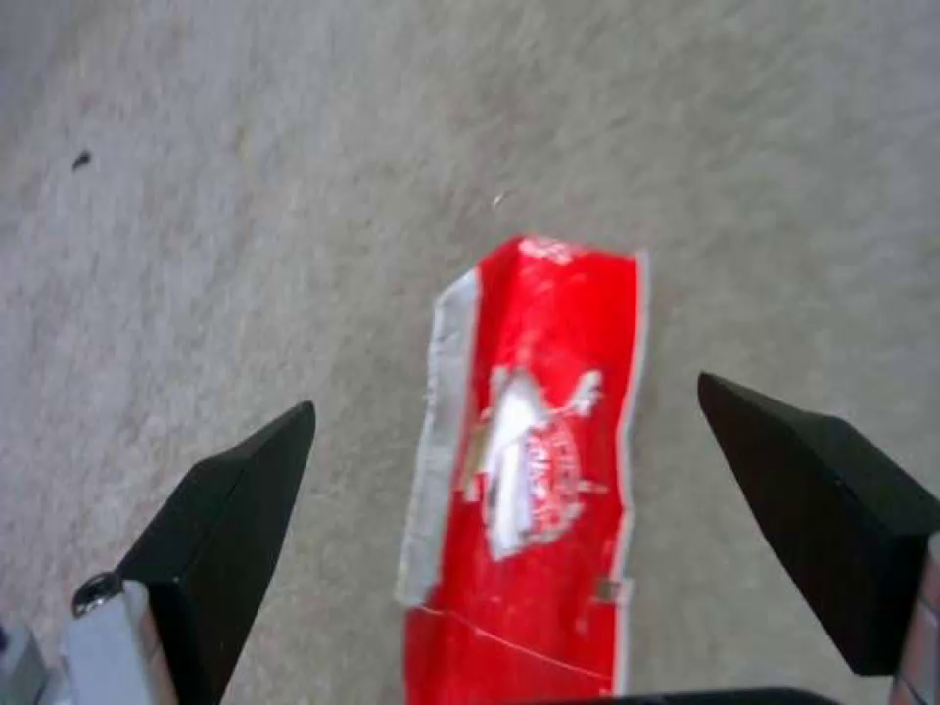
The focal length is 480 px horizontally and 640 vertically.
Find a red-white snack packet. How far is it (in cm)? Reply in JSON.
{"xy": [514, 588], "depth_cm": 16.5}
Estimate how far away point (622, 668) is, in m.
0.175
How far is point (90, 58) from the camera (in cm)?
30.4
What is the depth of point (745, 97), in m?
0.235
